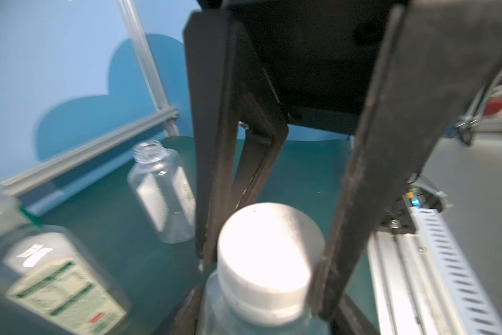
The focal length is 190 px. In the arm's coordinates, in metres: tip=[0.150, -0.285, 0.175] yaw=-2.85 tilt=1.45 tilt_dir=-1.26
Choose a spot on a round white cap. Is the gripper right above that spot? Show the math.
Round white cap: pixel (267, 254)
Spot straight below the gripper: (267, 288)
Offset right in the image ~ 0.003 m
Offset up in the image ~ -0.010 m (measured parallel to the ground, though from here the point appears above the landing spot)
Image right, in the arm's axes = (cos(yaw), sin(yaw)) = (cos(-2.85), sin(-2.85)) = (-0.958, -0.287)
Image up, in the arm's axes = (-sin(yaw), cos(yaw)) = (0.287, -0.958)
Move = offset right * image right + offset up * image up = 0.003 * (-0.958, -0.287) + (-0.010) * (0.287, -0.958) = (-0.006, 0.009) m
New position = tip + move = (0.150, -0.285) + (-0.006, 0.009) = (0.144, -0.276) m
Distance to move = sqrt((-0.006)**2 + 0.009**2) = 0.011 m
Lined up (within 0.02 m)? 0.011 < 0.02, so yes
